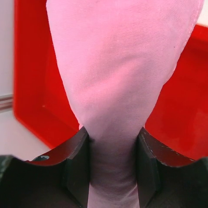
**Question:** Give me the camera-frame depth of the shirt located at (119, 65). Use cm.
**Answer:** Roughly 8.8 cm.

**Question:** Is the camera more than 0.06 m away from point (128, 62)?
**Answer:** yes

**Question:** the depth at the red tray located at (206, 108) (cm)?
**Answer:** It's about 22.6 cm away.

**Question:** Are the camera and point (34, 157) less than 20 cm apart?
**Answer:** no

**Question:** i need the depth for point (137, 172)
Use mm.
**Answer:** It's about 113 mm away.

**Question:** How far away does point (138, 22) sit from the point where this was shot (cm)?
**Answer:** Its depth is about 8.0 cm.

